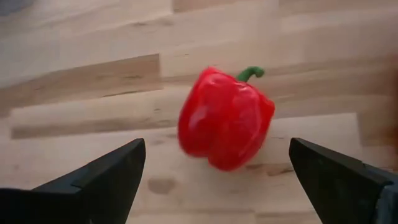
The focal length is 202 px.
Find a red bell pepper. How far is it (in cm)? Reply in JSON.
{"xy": [224, 118], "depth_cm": 16.1}
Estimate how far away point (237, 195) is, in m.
0.21
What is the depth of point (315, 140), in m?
0.20
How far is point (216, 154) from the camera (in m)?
0.17
